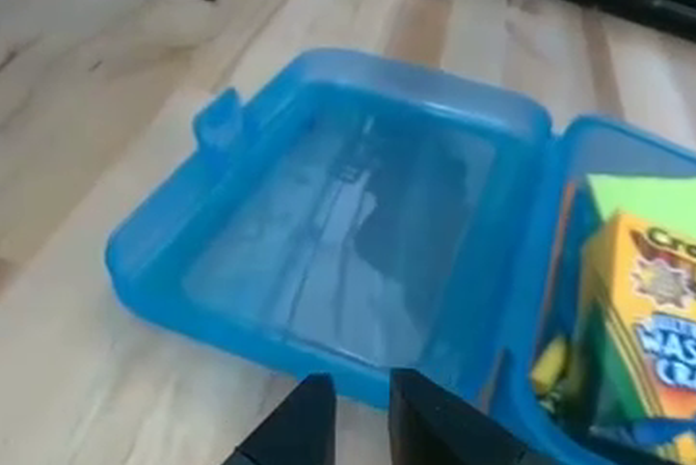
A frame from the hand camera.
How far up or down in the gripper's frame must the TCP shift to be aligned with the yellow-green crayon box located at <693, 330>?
down: 1.1in
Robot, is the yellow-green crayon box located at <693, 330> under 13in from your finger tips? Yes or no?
yes
